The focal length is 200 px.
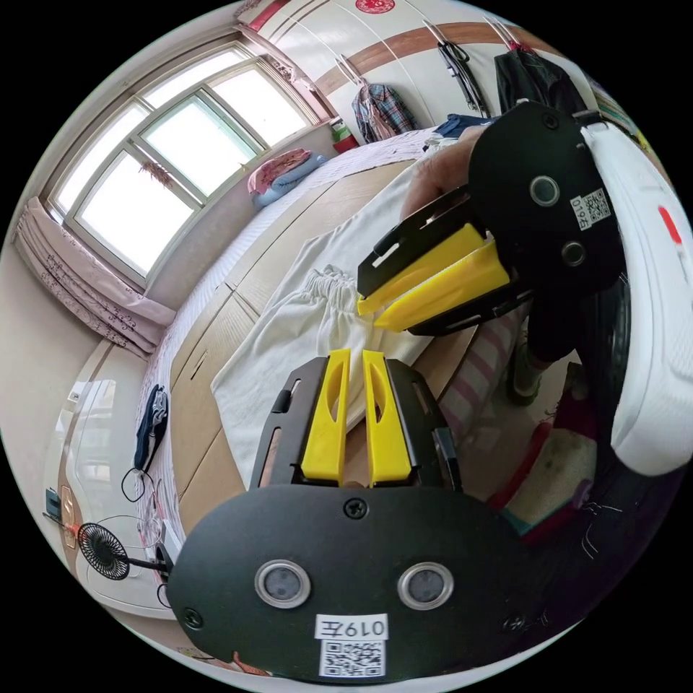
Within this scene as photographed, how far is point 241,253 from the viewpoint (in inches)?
47.21

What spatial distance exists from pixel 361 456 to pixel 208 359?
2.102 feet

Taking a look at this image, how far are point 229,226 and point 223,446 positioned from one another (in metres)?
2.516

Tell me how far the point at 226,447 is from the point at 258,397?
0.507 feet

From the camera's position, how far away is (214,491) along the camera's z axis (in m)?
0.315

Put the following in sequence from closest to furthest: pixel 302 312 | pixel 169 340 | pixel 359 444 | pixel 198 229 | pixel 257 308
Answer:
pixel 359 444, pixel 302 312, pixel 257 308, pixel 169 340, pixel 198 229

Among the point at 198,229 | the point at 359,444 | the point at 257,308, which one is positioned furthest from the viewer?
the point at 198,229

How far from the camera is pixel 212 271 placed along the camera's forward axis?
159.9 centimetres

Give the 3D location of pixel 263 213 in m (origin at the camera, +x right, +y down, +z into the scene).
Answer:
(-0.871, -1.386, 1.657)

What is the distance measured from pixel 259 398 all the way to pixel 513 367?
3.061 feet

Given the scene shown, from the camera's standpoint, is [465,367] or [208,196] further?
[208,196]

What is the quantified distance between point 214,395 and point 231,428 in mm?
126

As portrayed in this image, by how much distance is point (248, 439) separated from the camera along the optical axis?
29.6 cm

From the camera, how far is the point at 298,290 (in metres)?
0.374

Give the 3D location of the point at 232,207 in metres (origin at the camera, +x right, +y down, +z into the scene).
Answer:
(-1.374, -1.677, 1.780)

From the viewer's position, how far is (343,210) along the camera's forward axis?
0.580 metres

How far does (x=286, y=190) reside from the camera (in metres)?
1.564

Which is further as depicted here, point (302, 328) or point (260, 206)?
point (260, 206)

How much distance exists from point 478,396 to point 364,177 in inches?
36.18

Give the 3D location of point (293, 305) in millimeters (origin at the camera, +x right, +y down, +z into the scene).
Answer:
(-105, -85, 364)

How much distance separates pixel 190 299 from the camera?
167.5 cm

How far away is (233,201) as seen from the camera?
1.751 m

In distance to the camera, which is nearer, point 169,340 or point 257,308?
point 257,308
